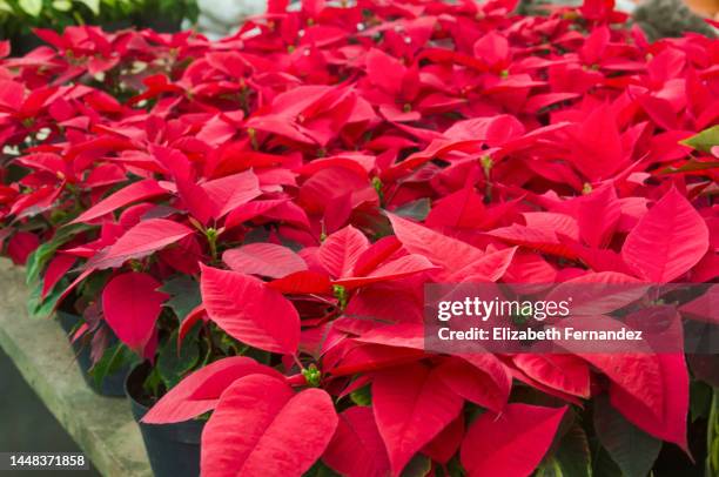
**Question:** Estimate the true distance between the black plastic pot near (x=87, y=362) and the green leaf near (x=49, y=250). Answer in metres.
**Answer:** 0.32 metres.

